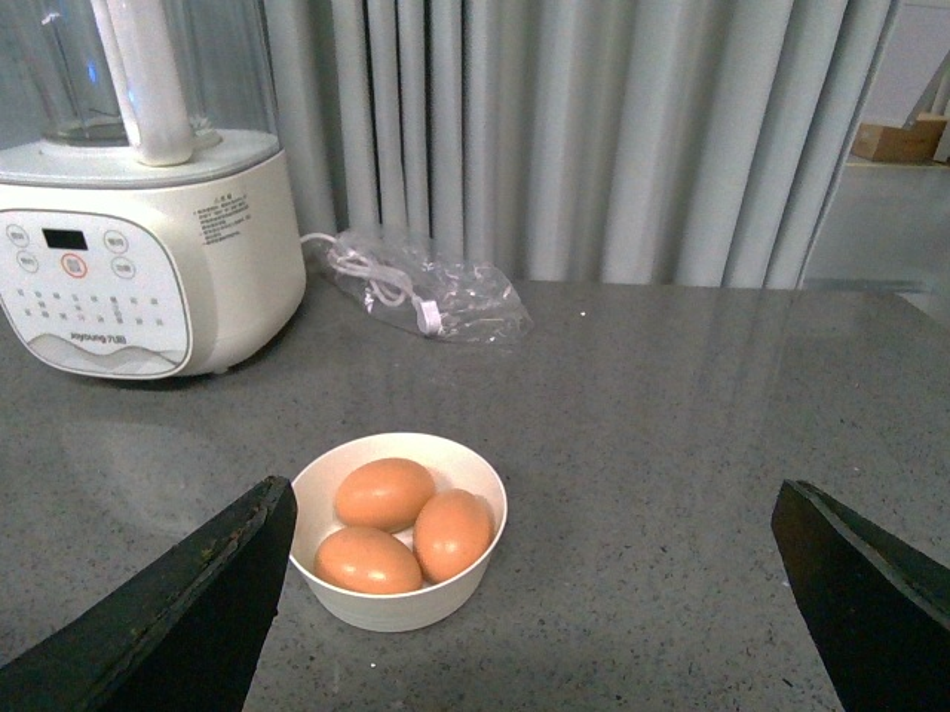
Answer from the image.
Operator: how far forward must the claw go to be level with the bowl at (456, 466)
In inches, please.
Robot: ~7.8 in
Operator: In the gripper frame, what's the up/down move from the current aim to the smooth orange-brown egg at (361, 559) in inches?
Robot: down 6.1 in
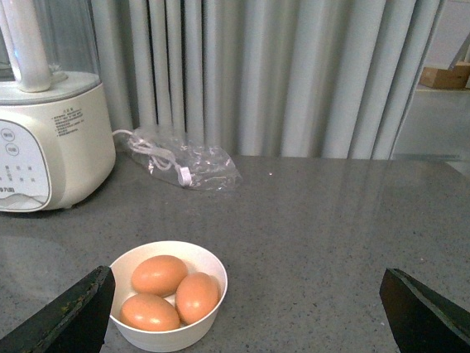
Operator: how far forward must the claw go to be level with the smooth orange-brown egg at (149, 312)
In inches, please.
Robot: ~4.8 in
Operator: In the gripper frame, what's the up/down move from the current aim to the smooth orange-brown egg at (149, 312) in inches?
Robot: down 6.0 in
